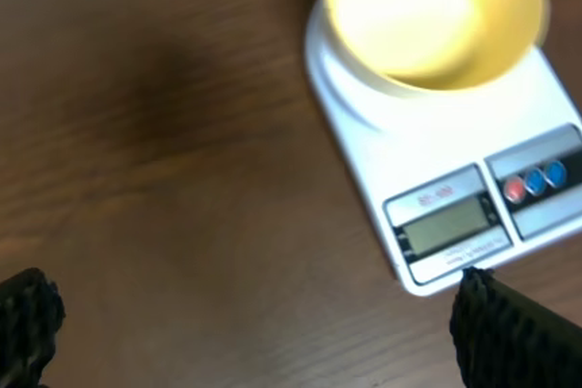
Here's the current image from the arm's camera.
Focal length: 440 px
Q: Would the display survive a crop that discards the right half of the image?
A: no
Q: If the gripper moves right in the camera's view, relative to the display is it heading away from it or toward it?
A: toward it
